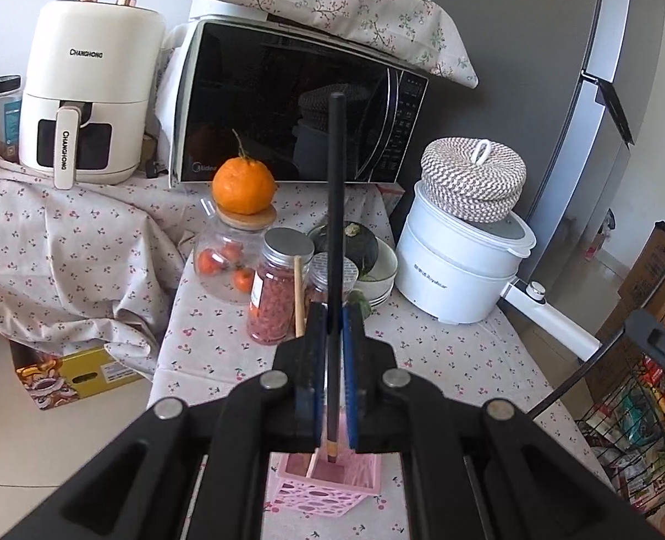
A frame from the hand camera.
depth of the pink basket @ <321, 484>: 20.7 cm
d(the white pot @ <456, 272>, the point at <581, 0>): 64.0 cm
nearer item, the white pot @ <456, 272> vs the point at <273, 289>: the point at <273, 289>
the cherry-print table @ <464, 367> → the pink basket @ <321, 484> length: 34.7 cm
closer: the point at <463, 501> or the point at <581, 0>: the point at <463, 501>
